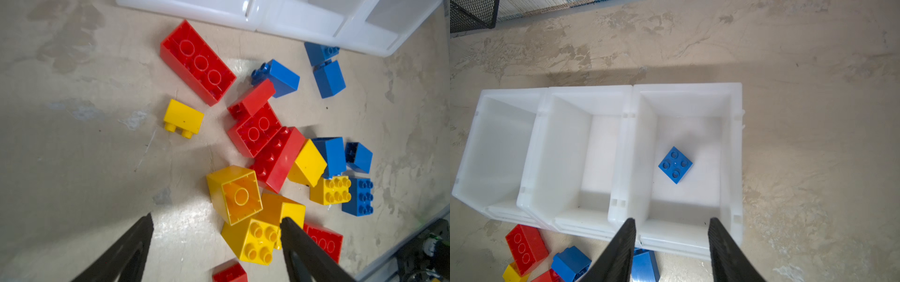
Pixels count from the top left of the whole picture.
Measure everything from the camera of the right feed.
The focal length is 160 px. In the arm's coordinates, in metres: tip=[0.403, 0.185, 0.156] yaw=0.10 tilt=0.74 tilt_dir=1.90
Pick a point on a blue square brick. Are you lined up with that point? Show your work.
Blue square brick: pixel (675, 164)
Where the gripper would land if lowered vertically: (691, 201)
Offset right in the picture ≈ -0.014 m
Offset up in the picture ≈ 0.045 m
Picture right, in the arm's axes = (cos(yaw), sin(yaw)) = (cos(0.10), sin(0.10)) = (0.995, 0.100)
Picture up, in the arm's axes = (-sin(yaw), cos(yaw)) = (-0.100, 0.995)
Move = offset right × picture right + offset up × picture up = -0.014 × (0.995, 0.100) + 0.045 × (-0.100, 0.995) = (-0.018, 0.043) m
Target = tip + move = (0.403, 0.185) + (-0.018, 0.043) = (0.385, 0.228) m
Length of the move = √((-0.018)² + 0.043²) = 0.047 m
Lined up (within 0.02 m)? 0.047 ≥ 0.02, so no
